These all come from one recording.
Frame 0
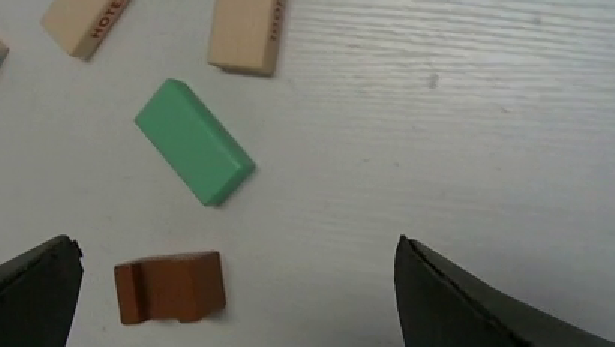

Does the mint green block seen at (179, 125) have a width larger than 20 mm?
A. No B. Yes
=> B
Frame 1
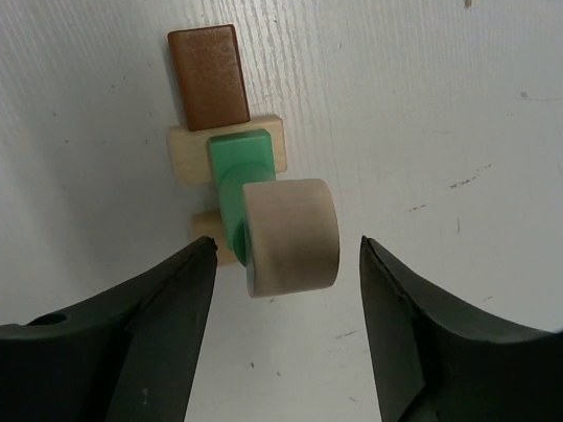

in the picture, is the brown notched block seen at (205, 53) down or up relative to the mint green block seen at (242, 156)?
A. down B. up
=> B
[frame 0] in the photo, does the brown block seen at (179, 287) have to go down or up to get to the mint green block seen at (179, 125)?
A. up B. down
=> A
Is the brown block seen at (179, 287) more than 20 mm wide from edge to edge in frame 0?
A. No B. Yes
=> B
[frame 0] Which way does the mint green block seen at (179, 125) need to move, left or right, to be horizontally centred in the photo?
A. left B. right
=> B
